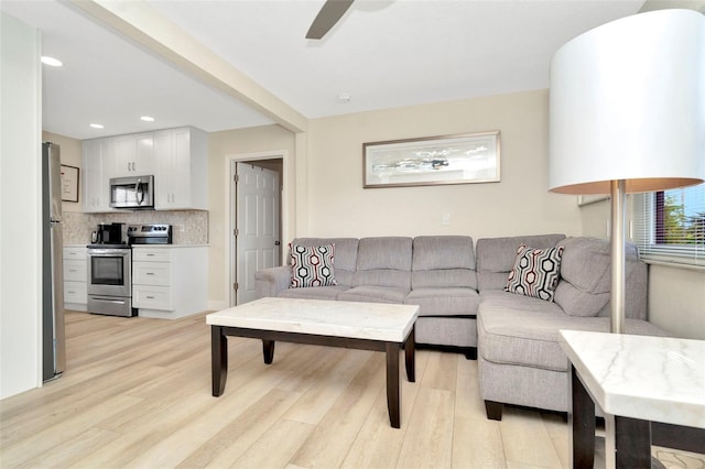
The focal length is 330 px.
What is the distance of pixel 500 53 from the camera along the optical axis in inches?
102

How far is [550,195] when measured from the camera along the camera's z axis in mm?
3197

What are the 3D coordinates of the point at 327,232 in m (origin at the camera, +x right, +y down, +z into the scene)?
(-0.29, -0.02, 3.95)

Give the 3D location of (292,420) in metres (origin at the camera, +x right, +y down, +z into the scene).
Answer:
(-0.30, 0.94, 1.69)

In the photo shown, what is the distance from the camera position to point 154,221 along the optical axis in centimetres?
474

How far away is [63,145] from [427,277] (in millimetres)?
5127

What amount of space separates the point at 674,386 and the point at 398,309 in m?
1.52

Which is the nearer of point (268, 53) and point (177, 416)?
point (177, 416)

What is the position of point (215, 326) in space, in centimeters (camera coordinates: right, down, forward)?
(-79, 53, 191)

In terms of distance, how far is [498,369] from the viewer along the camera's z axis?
169 cm

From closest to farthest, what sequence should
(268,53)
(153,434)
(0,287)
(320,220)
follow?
1. (153,434)
2. (0,287)
3. (268,53)
4. (320,220)

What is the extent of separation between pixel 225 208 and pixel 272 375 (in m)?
2.78

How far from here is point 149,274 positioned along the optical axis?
4020 millimetres

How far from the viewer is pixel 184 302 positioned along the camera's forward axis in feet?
13.4

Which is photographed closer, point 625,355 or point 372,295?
point 625,355

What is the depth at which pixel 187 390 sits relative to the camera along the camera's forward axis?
2.03 m

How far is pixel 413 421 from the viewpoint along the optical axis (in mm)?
1688

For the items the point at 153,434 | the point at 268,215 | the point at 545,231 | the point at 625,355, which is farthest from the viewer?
the point at 268,215

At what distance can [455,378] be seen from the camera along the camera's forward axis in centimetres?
221

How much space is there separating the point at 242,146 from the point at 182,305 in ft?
7.00

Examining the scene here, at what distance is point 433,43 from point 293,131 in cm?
197

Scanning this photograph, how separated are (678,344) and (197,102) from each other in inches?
157

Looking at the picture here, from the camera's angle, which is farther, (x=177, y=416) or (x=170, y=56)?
(x=170, y=56)
